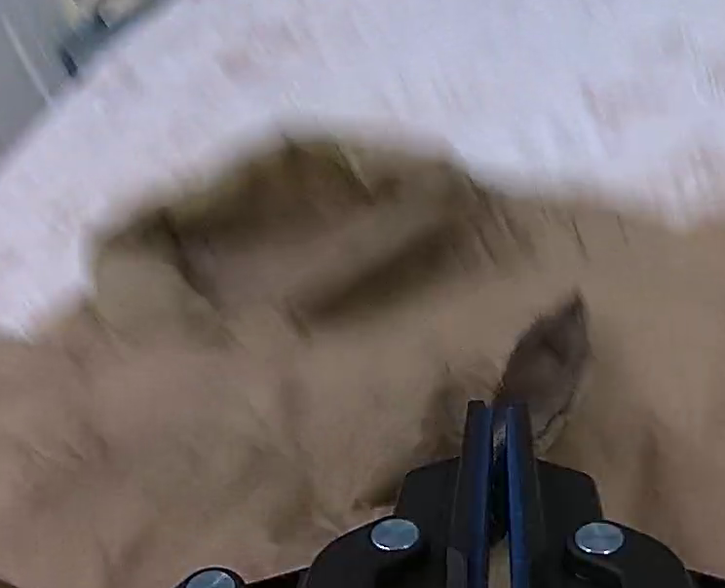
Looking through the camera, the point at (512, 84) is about 43 cm away.
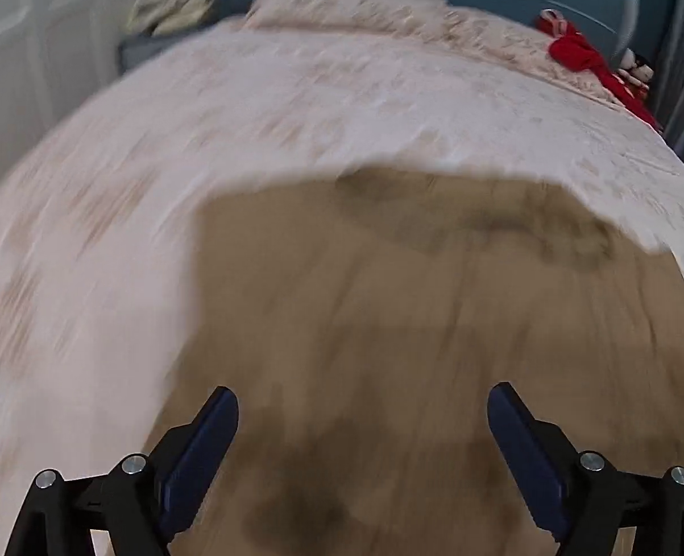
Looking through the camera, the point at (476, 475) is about 15 cm away.
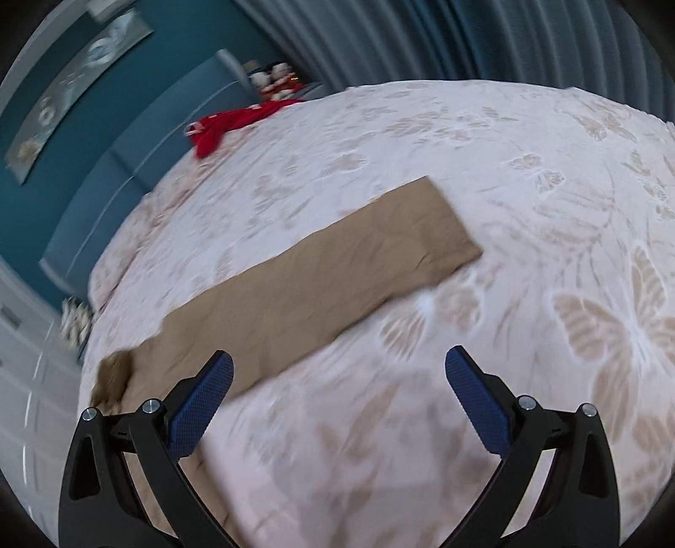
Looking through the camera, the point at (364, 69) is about 108 cm away.
